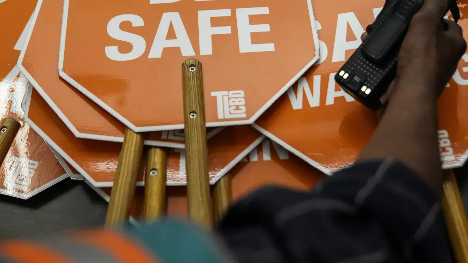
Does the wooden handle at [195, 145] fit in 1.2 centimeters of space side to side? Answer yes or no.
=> No
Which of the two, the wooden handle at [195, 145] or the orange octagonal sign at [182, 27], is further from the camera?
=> The orange octagonal sign
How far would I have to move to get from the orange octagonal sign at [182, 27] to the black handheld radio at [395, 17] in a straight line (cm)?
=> 28.8 centimeters
